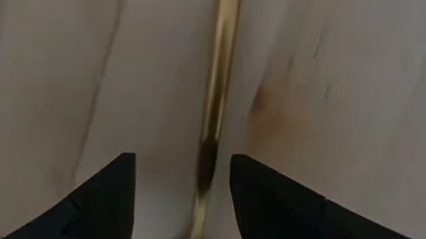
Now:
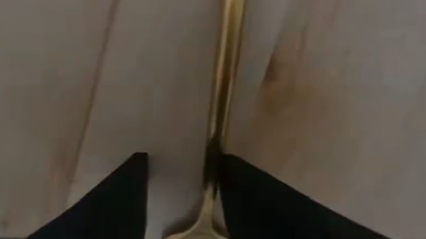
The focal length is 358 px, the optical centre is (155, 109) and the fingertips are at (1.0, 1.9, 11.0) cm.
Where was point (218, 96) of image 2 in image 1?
[210, 112]
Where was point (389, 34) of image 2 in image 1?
[371, 66]
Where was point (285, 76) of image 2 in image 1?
[273, 104]
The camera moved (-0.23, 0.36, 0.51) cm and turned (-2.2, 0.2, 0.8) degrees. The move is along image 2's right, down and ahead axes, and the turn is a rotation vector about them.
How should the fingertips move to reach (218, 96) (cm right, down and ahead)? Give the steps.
Same point in image 1: (210, 112)
Lens distortion: small
With the camera's turn undone = (210, 112) rotated by (2.2, -0.2, -0.8) degrees = (209, 97)
Parallax in x = 209 - 218 = -9 px, too small to triangulate
Depth ≈ 10.3 cm
Right of the camera = (x - centre x) × depth / focal length = (218 - 155) × 10.3 / 358 = 1.8 cm
Down from the camera = (y - centre y) × depth / focal length = (96 - 109) × 10.3 / 358 = -0.4 cm
From the fingertips = (right, down, depth) - fingertips = (1.8, -0.4, 10.3) - (1.0, 1.9, 11.0) = (0.8, -2.3, -0.7) cm
Between the fingers? no
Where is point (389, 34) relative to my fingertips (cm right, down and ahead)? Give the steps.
Same point in image 1: (371, 66)
Lens distortion: small
With the camera's turn undone = (371, 66) rotated by (2.2, -0.2, -0.8) degrees = (370, 49)
Parallax in x = 370 - 389 = -19 px
Pixels from centre = 370 - 155 = 215 px
Depth = (focal length × move right - pixels from centre × move ahead) / parallax = (358 × (-0.23) - 215 × 0.51) / (-19) = (-82.34 - 109.65) / (-19) = -191.99 / (-19) = 10.1 cm
Right of the camera = (x - centre x) × depth / focal length = (389 - 155) × 10.1 / 358 = 6.6 cm
Down from the camera = (y - centre y) × depth / focal length = (34 - 109) × 10.1 / 358 = -2.1 cm
From the fingertips = (right, down, depth) - fingertips = (6.6, -2.1, 10.1) - (1.0, 1.9, 11.0) = (5.6, -4.0, -0.9) cm
Between the fingers? no
